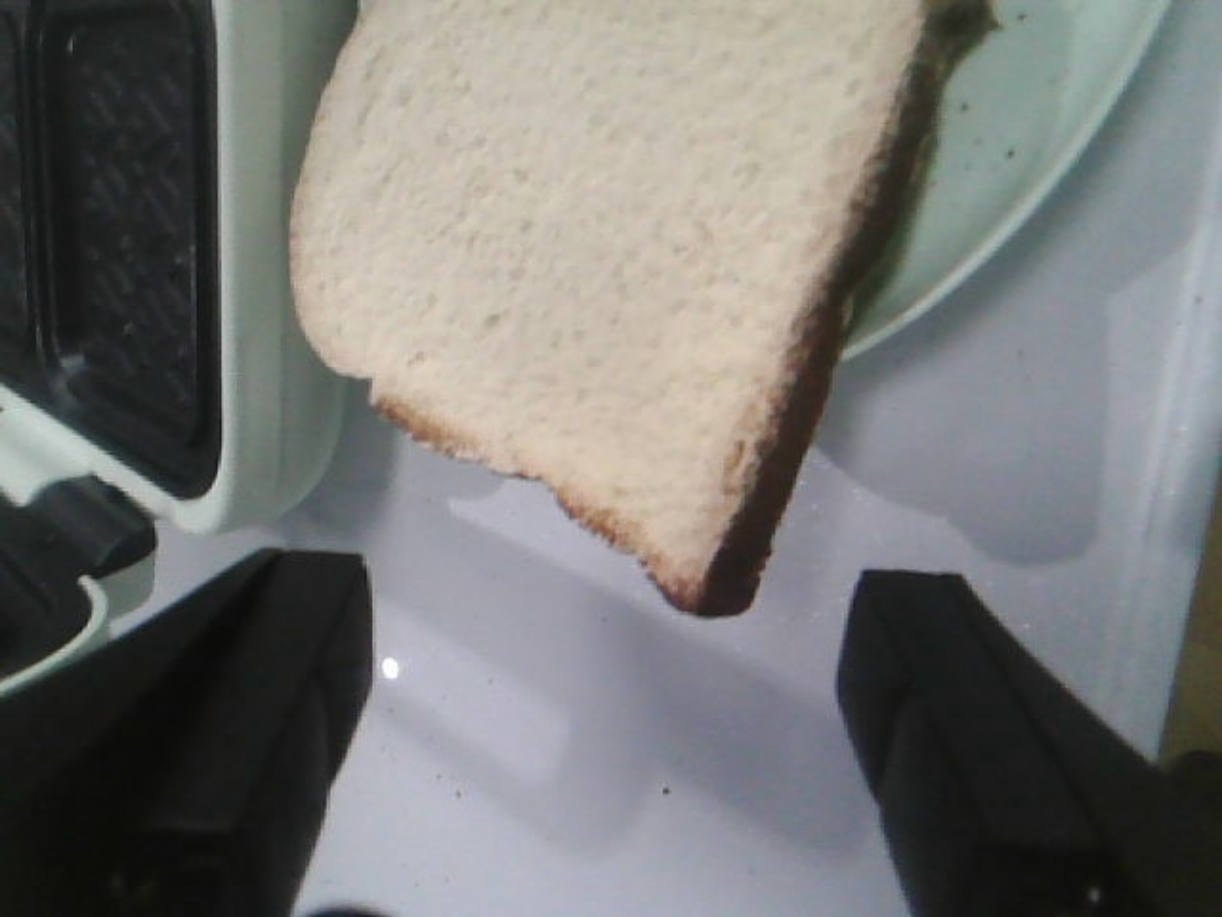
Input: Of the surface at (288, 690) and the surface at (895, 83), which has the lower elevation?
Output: the surface at (895, 83)
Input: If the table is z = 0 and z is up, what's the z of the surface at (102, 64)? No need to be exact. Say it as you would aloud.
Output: six centimetres
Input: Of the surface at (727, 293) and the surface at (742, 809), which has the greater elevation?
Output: the surface at (727, 293)
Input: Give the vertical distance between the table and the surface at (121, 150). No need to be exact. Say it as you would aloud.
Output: five centimetres
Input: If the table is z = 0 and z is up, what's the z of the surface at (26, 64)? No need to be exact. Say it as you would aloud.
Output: six centimetres
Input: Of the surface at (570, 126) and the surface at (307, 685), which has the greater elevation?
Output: the surface at (307, 685)
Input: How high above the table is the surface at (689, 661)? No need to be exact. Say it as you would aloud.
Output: zero centimetres
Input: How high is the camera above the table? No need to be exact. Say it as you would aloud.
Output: seventeen centimetres
